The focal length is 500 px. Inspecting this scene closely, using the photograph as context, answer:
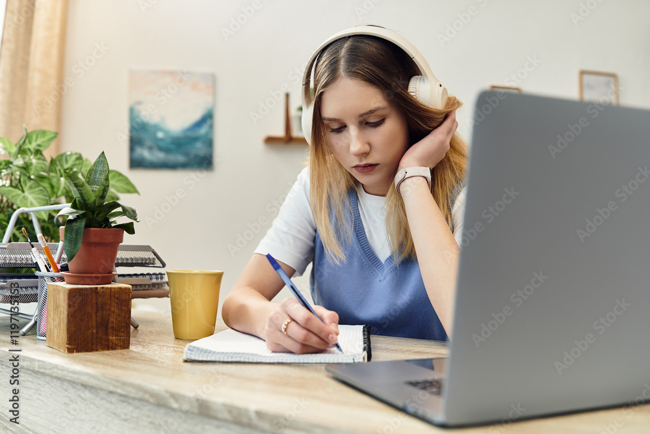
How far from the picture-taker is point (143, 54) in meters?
2.54

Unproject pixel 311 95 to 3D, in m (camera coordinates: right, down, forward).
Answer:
(-0.03, -0.27, 1.09)

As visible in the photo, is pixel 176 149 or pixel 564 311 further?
pixel 176 149

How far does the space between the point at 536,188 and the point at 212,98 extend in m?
2.38

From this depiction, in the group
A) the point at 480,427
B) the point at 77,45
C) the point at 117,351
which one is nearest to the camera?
the point at 480,427

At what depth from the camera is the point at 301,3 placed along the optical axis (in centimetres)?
263

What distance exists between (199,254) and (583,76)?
2.35 m

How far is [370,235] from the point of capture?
1.19 m

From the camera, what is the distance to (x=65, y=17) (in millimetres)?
2473

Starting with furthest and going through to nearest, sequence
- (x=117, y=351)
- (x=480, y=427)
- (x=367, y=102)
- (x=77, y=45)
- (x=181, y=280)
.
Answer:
(x=77, y=45)
(x=367, y=102)
(x=181, y=280)
(x=117, y=351)
(x=480, y=427)

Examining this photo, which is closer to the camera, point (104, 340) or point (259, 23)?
point (104, 340)

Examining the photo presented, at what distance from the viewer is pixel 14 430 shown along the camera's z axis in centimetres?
69

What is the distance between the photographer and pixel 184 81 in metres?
2.55

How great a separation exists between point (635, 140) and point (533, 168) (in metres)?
0.12

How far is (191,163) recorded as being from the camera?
256 centimetres

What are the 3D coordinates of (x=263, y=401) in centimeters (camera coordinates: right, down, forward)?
(-6, 17, 45)

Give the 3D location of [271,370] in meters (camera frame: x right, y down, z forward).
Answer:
(-0.06, 0.18, 0.59)

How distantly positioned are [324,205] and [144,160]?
1.66 meters

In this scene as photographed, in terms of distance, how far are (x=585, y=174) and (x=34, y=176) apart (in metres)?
1.24

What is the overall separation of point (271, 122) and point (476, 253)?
7.70ft

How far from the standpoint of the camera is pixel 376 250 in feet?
3.84

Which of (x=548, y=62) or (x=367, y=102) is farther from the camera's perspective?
(x=548, y=62)

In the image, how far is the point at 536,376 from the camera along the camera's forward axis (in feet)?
1.34
